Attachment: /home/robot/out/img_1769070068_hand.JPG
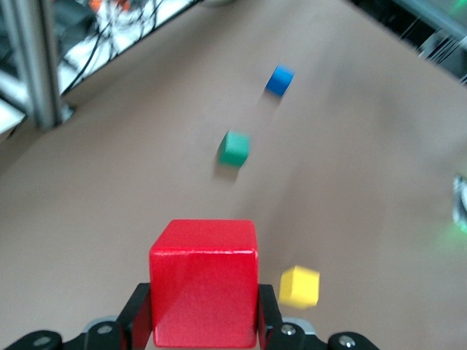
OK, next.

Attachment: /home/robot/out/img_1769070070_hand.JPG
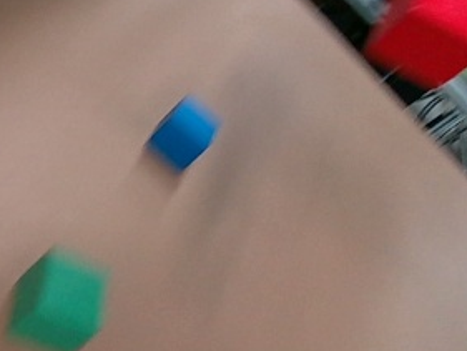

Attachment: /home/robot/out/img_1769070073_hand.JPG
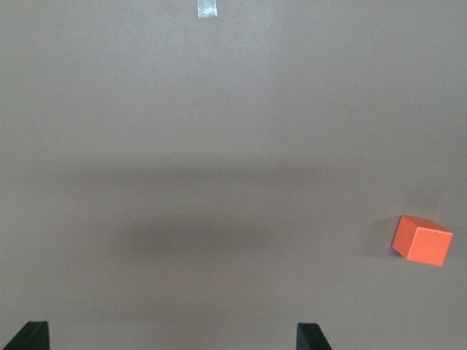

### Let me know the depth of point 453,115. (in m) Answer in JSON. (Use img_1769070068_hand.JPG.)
{"value_m": 1.194}

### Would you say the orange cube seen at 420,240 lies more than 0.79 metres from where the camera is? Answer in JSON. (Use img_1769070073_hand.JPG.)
{"value": false}

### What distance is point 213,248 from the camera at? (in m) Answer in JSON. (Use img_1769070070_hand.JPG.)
{"value_m": 0.665}

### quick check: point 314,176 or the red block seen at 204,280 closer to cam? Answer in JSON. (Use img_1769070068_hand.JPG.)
{"value": "red block seen at 204,280"}

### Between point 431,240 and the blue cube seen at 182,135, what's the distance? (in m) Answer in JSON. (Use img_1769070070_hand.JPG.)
{"value_m": 0.582}

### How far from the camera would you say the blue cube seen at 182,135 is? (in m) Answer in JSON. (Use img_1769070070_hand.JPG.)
{"value_m": 0.678}

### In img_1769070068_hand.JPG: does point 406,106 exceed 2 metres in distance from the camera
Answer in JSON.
{"value": false}

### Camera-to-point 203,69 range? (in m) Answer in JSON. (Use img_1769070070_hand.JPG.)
{"value_m": 0.885}

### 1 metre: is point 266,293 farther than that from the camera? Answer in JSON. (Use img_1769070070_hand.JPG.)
{"value": false}

